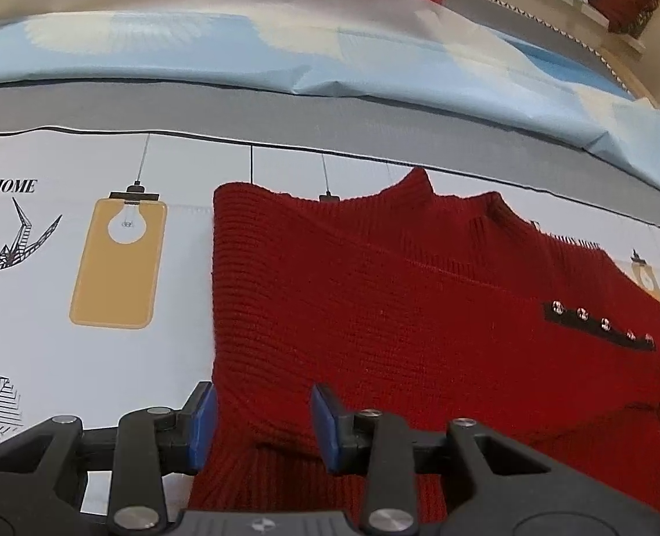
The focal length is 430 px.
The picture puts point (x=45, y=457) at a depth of 65 millimeters.
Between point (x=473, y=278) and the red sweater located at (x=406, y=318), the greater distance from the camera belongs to point (x=473, y=278).
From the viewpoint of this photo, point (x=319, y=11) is 528 millimeters away.
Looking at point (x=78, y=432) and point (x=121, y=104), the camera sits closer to point (x=78, y=432).
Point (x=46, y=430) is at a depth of 76 millimeters.
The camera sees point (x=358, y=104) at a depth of 474 millimeters.
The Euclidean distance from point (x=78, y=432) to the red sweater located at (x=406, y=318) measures 239 millimeters.
